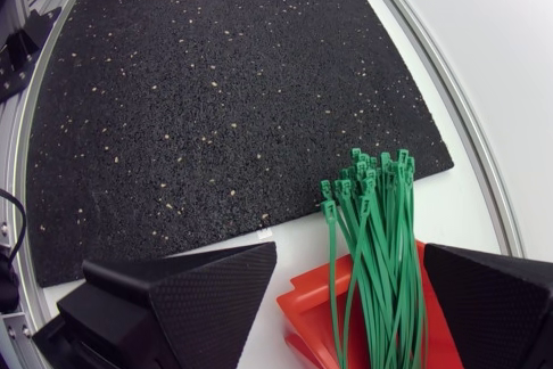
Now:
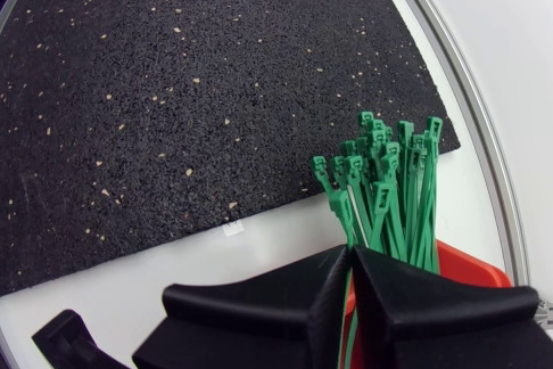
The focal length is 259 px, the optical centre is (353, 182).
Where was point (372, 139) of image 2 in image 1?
[357, 168]
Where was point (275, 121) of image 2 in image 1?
[295, 154]
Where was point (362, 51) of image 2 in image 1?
[363, 92]
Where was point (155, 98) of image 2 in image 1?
[204, 139]
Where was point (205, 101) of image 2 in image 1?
[242, 141]
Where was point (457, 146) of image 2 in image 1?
[451, 165]
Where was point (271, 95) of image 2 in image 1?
[290, 134]
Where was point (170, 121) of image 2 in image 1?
[216, 156]
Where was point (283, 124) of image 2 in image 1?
[301, 157]
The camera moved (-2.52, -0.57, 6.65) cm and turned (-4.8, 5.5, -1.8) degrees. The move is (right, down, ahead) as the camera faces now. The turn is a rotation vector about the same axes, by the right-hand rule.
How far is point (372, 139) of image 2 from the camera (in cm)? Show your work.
Same point in image 1: (357, 168)
Lens distortion: small
Without the rotation = (357, 168) rotated by (4.8, -5.5, 1.8) degrees = (333, 146)
Shift in x = 333 - 372 = -39 px
Pixels from centre = 333 - 353 = -20 px
Depth = (focal length · move right - pixels from centre · move ahead) / shift = (259 · (-2.52) - (-20) · 6.65) / (-39) = (-652.68 - (-133)) / (-39) = -519.68 / (-39) = 13.3 cm
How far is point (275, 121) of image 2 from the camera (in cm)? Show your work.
Same point in image 1: (295, 154)
Lens distortion: small
Without the rotation = (295, 154) rotated by (4.8, -5.5, 1.8) degrees = (269, 128)
Shift in y = 128 - 121 = 7 px, too small to triangulate
Depth ≈ 19.4 cm
